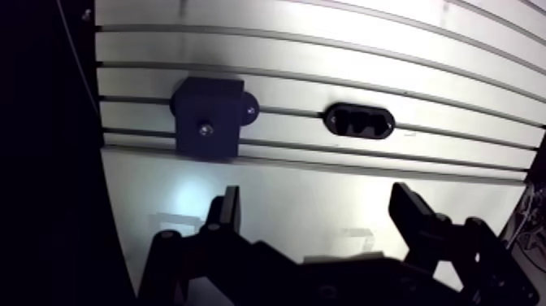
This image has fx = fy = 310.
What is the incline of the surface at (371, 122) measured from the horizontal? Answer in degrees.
Around 35°.
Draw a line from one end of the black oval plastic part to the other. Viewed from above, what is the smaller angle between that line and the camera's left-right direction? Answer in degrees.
Around 0°.
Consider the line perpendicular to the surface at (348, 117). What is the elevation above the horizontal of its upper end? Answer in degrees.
Around 75°.
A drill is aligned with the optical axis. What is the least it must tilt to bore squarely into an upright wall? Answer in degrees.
Around 63°.
